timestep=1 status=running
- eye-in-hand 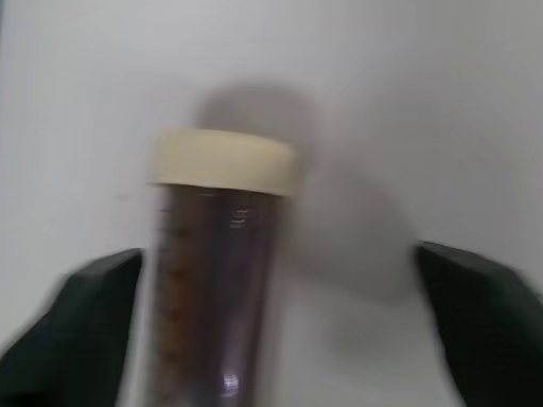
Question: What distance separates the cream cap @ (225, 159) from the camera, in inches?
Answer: I'd say 3.5 in.

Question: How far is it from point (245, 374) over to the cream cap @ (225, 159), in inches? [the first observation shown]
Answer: That's roughly 2.0 in.

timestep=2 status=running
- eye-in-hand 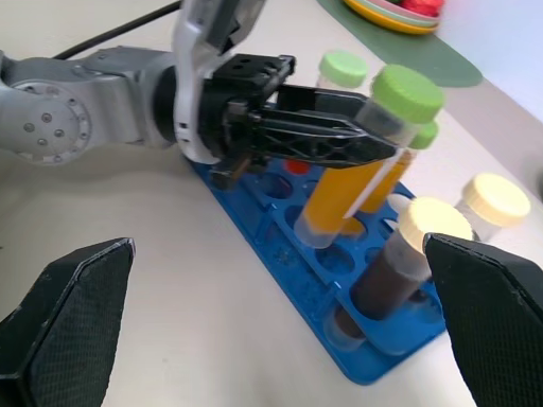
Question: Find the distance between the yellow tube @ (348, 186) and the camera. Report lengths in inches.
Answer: Roughly 10.1 in from the viewpoint.

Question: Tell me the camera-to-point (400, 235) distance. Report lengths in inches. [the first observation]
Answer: 4.2 in.

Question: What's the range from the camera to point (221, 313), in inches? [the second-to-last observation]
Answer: It's about 3.7 in away.

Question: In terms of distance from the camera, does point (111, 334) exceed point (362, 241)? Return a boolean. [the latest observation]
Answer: False

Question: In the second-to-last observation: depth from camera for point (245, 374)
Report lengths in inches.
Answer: Roughly 3.8 in.

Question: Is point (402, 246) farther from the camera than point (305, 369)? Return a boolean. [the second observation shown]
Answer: False

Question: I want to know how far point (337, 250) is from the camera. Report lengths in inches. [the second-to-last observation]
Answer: I'd estimate 4.3 in.

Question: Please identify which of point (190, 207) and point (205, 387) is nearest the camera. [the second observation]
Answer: Looks like point (205, 387).

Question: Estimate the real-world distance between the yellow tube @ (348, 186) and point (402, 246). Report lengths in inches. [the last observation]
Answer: I get 2.1 in.

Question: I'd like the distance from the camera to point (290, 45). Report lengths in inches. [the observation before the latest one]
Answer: The depth is 4.4 in.

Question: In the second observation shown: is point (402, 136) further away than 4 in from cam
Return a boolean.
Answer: True

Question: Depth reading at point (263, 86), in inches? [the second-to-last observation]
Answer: Maybe 4.4 in.

